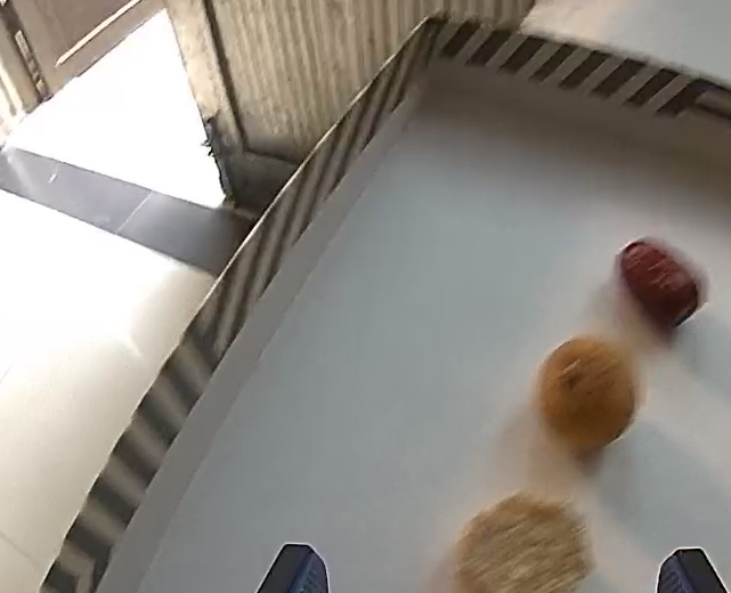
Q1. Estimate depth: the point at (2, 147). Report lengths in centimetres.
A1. 167.0 centimetres

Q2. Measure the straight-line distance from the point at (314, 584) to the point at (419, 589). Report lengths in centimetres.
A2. 5.4 centimetres

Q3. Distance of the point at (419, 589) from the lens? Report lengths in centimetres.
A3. 15.5 centimetres

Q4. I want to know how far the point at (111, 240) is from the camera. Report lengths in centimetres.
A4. 139.3 centimetres

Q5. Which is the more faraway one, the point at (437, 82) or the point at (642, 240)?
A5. The point at (437, 82)

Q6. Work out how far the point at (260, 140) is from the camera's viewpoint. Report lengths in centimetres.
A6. 123.6 centimetres

